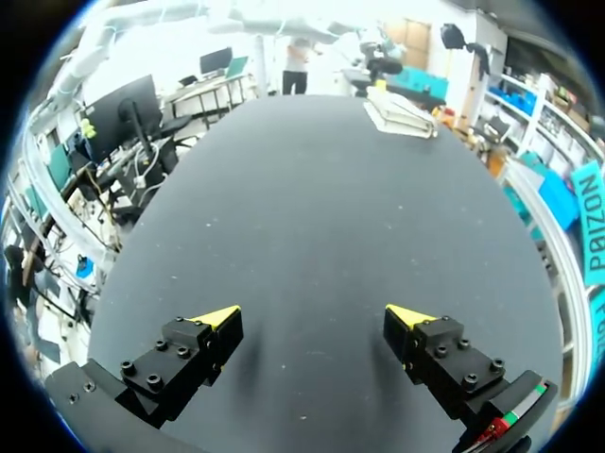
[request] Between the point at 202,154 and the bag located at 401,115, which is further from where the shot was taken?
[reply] The bag located at 401,115
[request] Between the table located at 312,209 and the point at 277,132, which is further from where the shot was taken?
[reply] The point at 277,132
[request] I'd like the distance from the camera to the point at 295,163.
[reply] Around 28.6 centimeters
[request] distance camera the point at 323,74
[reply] Around 211.7 centimeters
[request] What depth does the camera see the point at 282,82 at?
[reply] Around 167.5 centimeters
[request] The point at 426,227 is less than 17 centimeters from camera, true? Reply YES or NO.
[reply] NO
